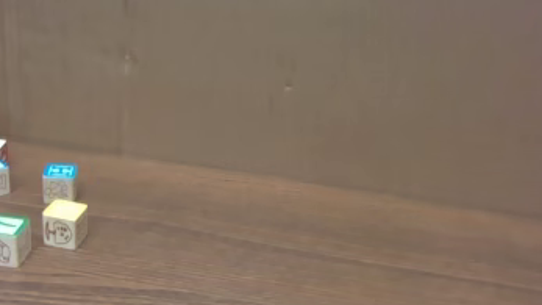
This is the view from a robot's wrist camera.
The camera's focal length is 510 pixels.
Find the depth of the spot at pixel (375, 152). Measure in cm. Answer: about 63.5 cm
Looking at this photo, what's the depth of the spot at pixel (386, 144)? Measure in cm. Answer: about 63.2 cm
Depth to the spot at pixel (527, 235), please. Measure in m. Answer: about 0.608 m
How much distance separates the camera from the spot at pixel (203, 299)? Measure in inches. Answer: about 15.6 in
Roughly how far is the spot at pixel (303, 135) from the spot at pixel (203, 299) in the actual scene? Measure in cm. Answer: about 28.5 cm
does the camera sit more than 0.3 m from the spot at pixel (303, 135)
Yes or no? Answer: yes
